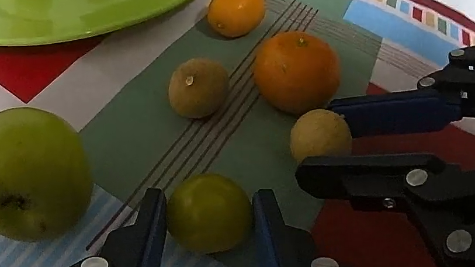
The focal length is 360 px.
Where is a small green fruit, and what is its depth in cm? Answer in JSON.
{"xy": [208, 221], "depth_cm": 10.9}
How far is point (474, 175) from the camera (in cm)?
8.0
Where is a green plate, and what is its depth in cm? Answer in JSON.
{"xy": [26, 15], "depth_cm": 21.3}
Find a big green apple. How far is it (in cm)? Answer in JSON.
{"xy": [26, 173], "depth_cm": 10.0}
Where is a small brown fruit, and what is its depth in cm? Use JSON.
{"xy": [319, 135], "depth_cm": 13.1}
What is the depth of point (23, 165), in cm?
10.0
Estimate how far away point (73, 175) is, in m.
0.112
